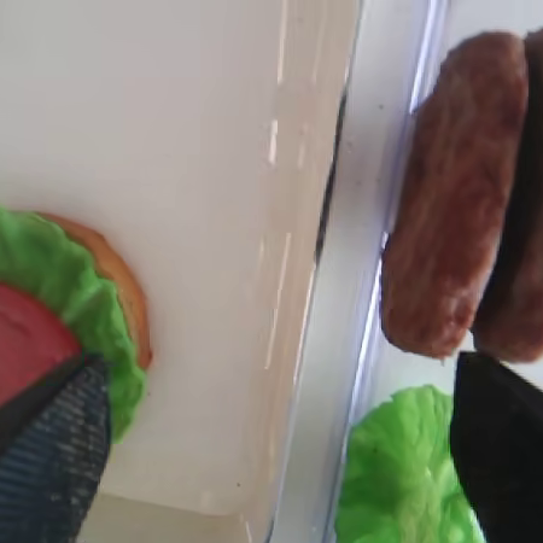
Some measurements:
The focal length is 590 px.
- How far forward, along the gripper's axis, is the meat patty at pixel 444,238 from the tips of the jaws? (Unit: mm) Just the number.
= 26
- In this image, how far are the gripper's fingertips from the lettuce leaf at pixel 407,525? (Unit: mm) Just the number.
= 132
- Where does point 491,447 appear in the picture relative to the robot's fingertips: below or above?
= below
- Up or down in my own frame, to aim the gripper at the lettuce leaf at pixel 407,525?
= down
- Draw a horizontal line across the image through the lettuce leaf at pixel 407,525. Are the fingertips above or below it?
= above
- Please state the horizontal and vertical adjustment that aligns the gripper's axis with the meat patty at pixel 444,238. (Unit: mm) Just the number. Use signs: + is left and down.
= -39, -25
